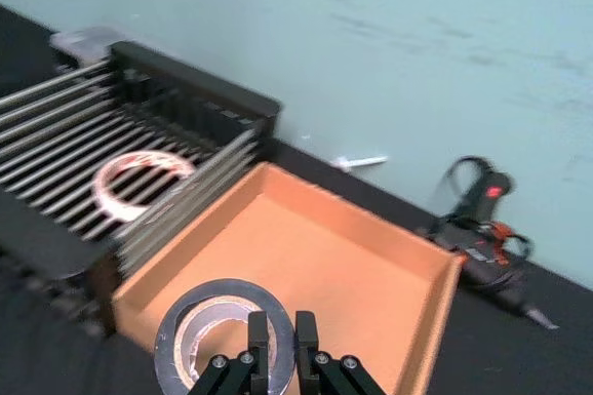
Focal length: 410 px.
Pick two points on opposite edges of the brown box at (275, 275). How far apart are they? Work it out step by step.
Real span: about 21.3 cm
Edge pixels: (166, 245), (444, 321)
Span in pixels = sqrt((444 - 166)^2 + (321 - 245)^2) = 288 px
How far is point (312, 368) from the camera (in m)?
0.16
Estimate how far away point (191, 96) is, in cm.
44.1
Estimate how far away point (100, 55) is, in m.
0.51
